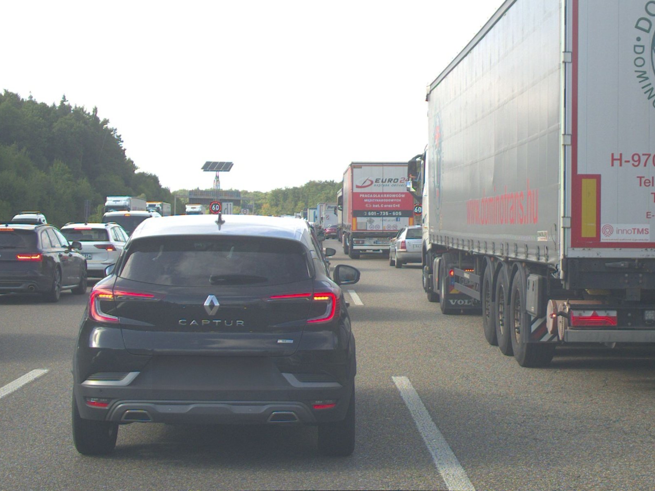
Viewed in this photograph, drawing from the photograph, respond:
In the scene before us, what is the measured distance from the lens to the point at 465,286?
2237 centimetres

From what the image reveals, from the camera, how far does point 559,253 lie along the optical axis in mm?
12273

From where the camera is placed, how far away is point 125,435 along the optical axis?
9.18m

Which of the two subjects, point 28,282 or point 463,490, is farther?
point 28,282

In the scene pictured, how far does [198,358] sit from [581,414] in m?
4.20

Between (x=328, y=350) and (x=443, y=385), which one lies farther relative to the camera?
(x=443, y=385)

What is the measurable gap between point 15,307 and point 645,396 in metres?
14.2

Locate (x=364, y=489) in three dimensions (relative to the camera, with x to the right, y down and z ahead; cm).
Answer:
(21, 139, 805)

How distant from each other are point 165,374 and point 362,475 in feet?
4.40

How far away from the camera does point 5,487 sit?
801cm

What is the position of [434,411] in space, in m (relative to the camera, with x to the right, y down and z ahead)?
(0.87, 1.34, 11.39)

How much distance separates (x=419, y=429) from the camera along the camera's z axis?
10343 mm

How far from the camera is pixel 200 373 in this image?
841 centimetres

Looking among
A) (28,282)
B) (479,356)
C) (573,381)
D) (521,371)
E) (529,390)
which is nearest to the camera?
(529,390)

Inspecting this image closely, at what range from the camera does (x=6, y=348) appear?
650 inches

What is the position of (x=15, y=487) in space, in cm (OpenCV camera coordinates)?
(-178, 137, 802)

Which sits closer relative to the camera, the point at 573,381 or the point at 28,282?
the point at 573,381

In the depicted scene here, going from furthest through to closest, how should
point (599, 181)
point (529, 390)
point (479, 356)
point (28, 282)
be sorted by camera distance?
point (28, 282)
point (479, 356)
point (529, 390)
point (599, 181)

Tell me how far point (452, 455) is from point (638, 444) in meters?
1.47

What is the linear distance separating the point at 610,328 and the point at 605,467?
10.3 feet

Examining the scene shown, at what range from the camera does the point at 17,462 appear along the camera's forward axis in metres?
8.92

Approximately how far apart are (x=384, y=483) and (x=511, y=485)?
0.75 meters

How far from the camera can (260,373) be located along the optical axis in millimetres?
8436
